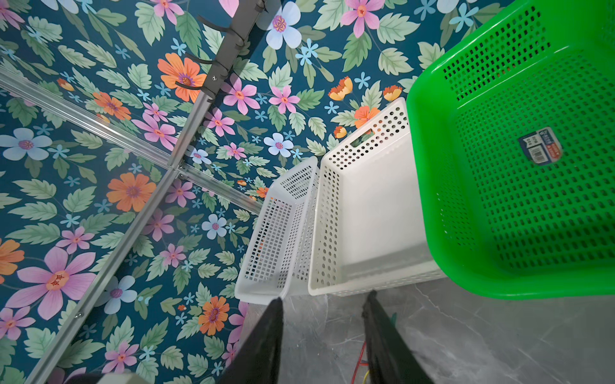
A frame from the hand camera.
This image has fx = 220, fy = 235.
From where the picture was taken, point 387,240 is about 0.415 m away.
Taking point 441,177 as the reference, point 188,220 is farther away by 0.450 m.
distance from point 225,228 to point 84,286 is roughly 0.387 m
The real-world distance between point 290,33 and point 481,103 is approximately 0.371 m.
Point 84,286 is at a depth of 0.552 m.
